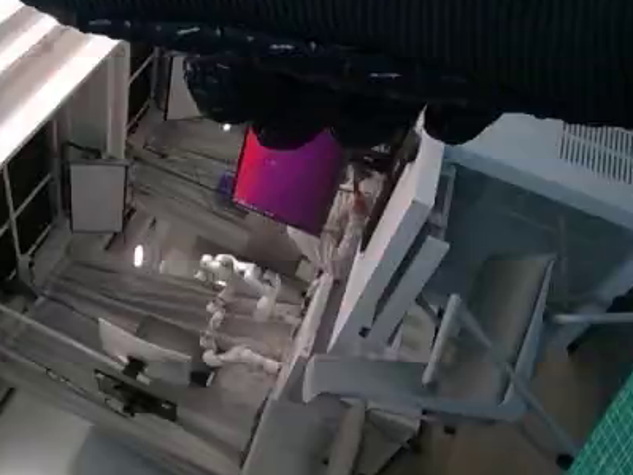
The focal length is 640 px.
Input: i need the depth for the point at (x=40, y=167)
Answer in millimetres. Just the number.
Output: 4267
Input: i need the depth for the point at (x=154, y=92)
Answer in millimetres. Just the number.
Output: 5845
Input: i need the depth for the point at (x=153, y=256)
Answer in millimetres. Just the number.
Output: 5168
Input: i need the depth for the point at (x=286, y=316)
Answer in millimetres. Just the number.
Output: 3958
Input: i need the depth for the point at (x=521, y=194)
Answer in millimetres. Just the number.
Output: 1708
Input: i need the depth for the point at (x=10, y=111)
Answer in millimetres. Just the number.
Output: 3261
